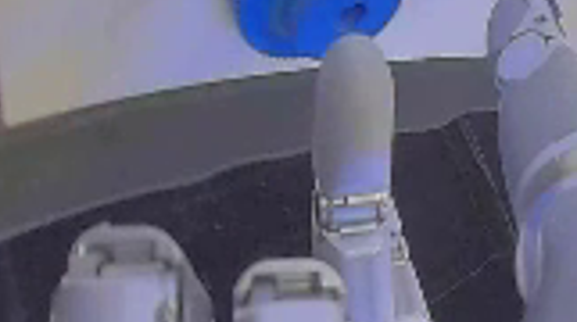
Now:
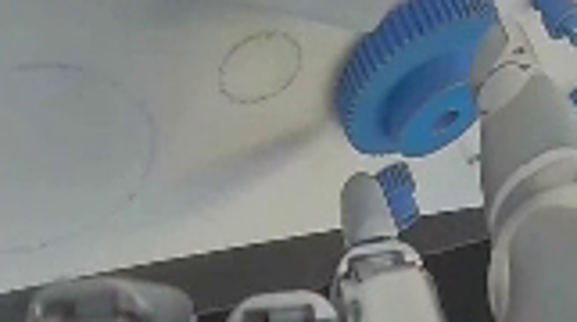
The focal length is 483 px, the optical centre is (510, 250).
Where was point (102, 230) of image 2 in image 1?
hidden
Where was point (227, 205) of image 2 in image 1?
[429, 12]
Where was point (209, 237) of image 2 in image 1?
[403, 43]
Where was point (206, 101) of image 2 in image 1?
out of view
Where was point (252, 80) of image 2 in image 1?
out of view
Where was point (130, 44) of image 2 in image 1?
out of view
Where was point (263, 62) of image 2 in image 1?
out of view
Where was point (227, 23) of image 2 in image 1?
out of view
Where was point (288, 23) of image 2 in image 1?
out of view
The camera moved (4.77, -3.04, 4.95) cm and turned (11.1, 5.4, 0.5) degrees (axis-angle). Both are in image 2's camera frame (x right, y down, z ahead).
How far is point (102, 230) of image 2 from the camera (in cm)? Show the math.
Match in image 1: hidden, so can't triangulate
Estimated depth ≈ 12.0 cm
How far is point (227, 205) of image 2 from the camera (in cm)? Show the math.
Match in image 1: (429, 12)
Lens distortion: too large to triangulate
Estimated depth ≈ 15.9 cm
